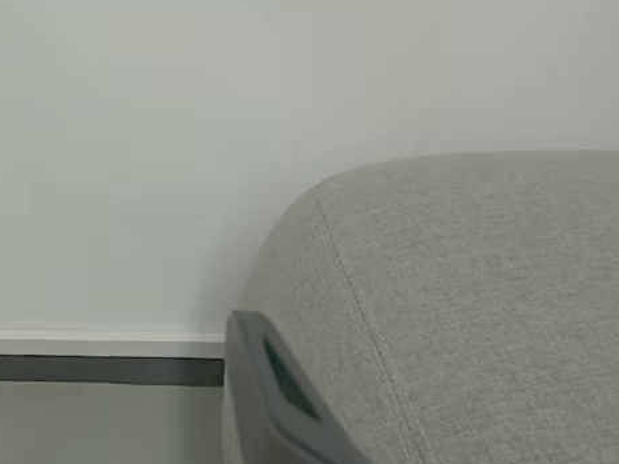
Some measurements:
Q: Tell me how far it is between point <474, 436> and point <542, 336>. (in mm) Return JSON.
A: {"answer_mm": 56}
Q: Point <75, 427> or point <542, 336>: which one is farther away from the camera? Return JSON.
A: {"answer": "point <75, 427>"}
Q: Tell me if point <351, 66> is nearer to the camera than 400 mm. Return JSON.
A: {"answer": false}
Q: Give an estimate of the distance between point <392, 338> and point <444, 224>. (in mm) Return JSON.
A: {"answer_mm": 83}
Q: Point <75, 427> from point <456, 139>, distance in mm? Return JSON.
A: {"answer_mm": 446}
Q: Which is closer to the camera if you compare point <474, 436> and point <444, 224>? Return JSON.
A: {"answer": "point <474, 436>"}
Q: Estimate the camera's range to point <456, 139>. (in mm) Return JSON.
A: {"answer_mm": 608}
